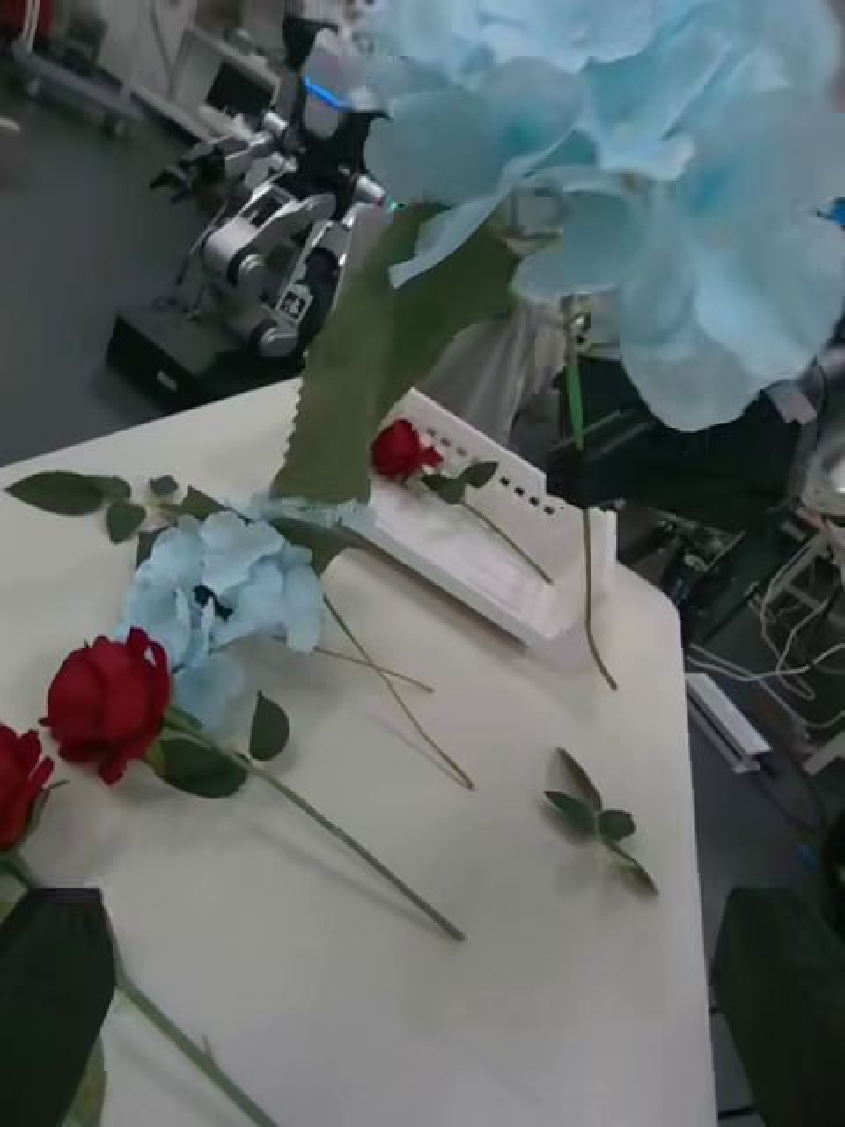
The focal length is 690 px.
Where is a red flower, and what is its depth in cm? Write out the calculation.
Location: (400, 448)
Edges: (380, 476), (420, 438)
Size in pixels = √((420 − 380)² + (476 − 438)²) = 55 px
True size ≈ 7.4 cm
Distance = focal length × true size ÷ size in pixels = 690 × 7.4 ÷ 55 = 92.8 cm
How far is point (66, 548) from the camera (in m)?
0.559
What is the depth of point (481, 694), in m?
0.687
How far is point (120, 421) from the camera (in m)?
2.162
